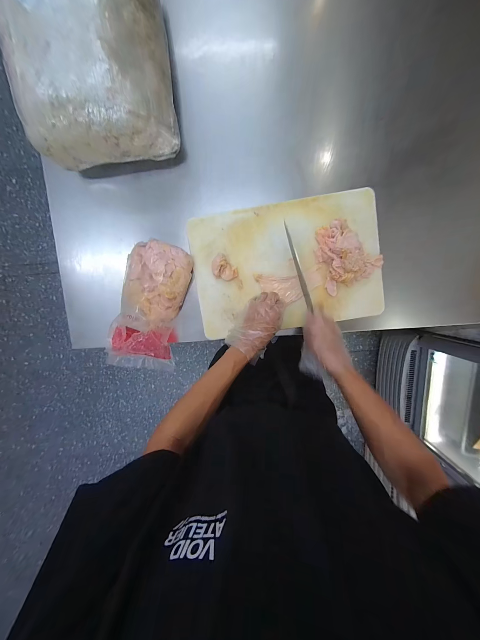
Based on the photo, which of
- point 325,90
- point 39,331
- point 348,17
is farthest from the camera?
point 39,331

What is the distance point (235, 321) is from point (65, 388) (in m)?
1.585

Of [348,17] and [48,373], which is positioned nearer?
[348,17]

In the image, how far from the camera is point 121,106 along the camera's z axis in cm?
41.3

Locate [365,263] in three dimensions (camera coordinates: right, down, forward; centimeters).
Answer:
(29.7, -13.5, 54.1)

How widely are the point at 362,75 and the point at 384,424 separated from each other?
2.850 feet

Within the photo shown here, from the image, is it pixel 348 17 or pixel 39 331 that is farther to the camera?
pixel 39 331

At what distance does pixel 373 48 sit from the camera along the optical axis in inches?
22.70

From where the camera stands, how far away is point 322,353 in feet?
1.539

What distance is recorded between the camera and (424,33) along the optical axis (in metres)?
0.532

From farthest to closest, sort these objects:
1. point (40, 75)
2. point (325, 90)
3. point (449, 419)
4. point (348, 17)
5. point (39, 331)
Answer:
point (39, 331) > point (449, 419) > point (325, 90) > point (348, 17) > point (40, 75)

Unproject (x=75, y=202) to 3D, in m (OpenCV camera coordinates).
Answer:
(-0.377, -0.269, 0.524)

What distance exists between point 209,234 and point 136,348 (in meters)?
0.325

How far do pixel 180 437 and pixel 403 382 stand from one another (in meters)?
1.242

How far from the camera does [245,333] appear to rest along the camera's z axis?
49.5 cm

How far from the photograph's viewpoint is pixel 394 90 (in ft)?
1.987

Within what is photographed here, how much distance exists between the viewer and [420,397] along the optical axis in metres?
1.104

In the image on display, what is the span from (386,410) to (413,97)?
0.790 metres

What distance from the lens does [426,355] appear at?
1.073m

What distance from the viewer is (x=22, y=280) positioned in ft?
4.654

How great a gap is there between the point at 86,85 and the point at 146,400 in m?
1.510

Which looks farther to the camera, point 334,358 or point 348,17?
point 348,17

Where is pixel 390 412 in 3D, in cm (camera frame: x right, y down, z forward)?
(25.5, 15.8, 38.7)
